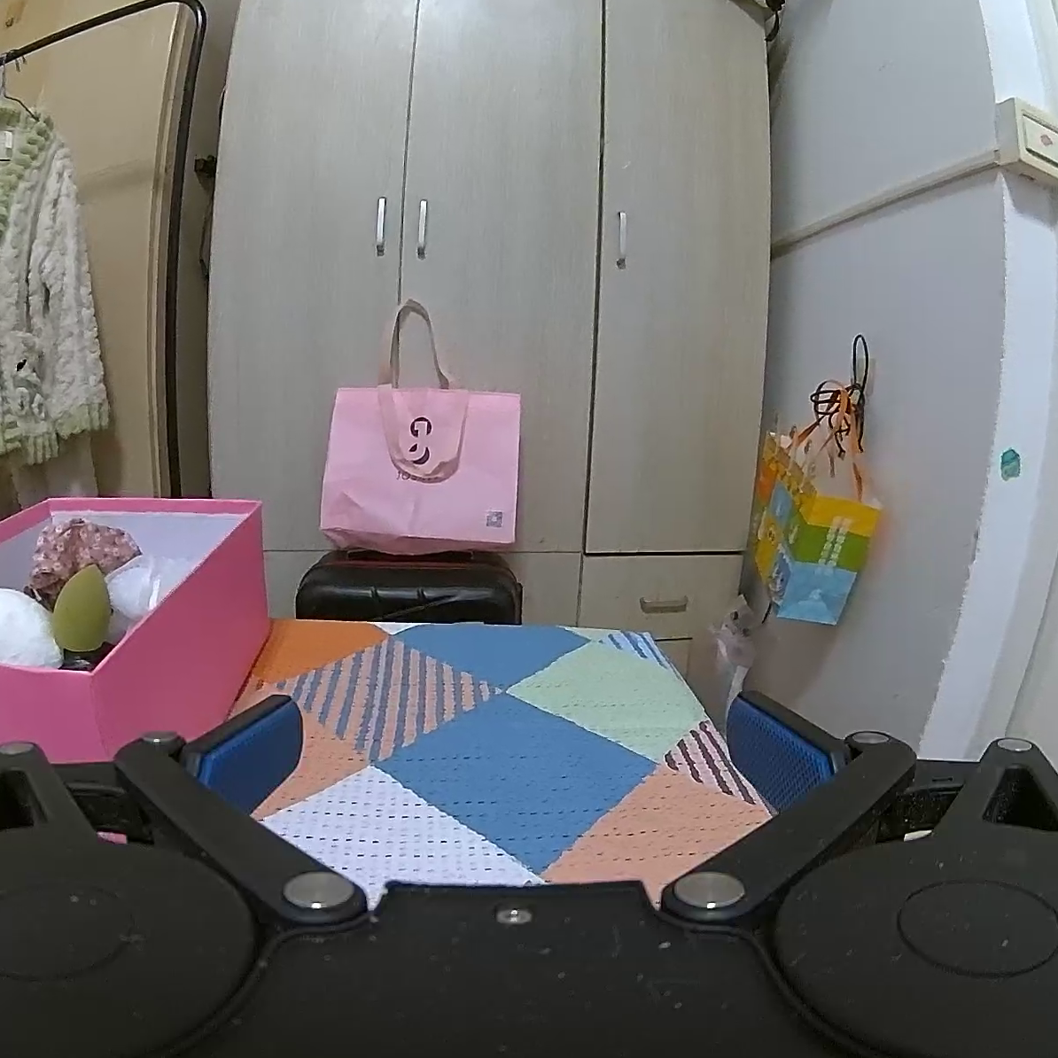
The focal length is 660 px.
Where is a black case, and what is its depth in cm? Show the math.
Location: (408, 588)
Edge pixels: (299, 584), (522, 588)
Size in pixels = √((522 − 299)² + (588 − 584)²) = 223 px
True size ≈ 36.0 cm
Depth = focal length × true size ÷ size in pixels = 660 × 36.0 ÷ 223 = 106.5 cm
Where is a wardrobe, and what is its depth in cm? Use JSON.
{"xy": [497, 290], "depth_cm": 109.7}
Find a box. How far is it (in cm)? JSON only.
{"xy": [107, 672], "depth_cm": 22.7}
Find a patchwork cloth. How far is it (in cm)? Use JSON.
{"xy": [524, 735], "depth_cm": 40.0}
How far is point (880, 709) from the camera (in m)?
0.796
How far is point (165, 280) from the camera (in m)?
1.139
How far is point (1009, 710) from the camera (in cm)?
66.4
